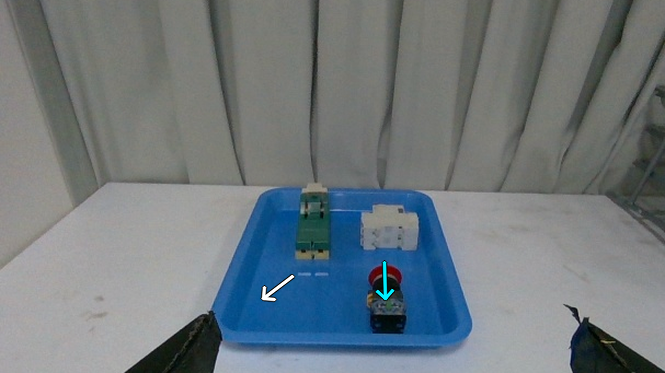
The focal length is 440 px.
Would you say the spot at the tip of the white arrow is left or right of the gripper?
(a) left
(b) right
a
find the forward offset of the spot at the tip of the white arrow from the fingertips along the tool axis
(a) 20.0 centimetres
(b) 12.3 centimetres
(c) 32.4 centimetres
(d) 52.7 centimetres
c
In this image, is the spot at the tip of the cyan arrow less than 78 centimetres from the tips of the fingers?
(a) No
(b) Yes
b
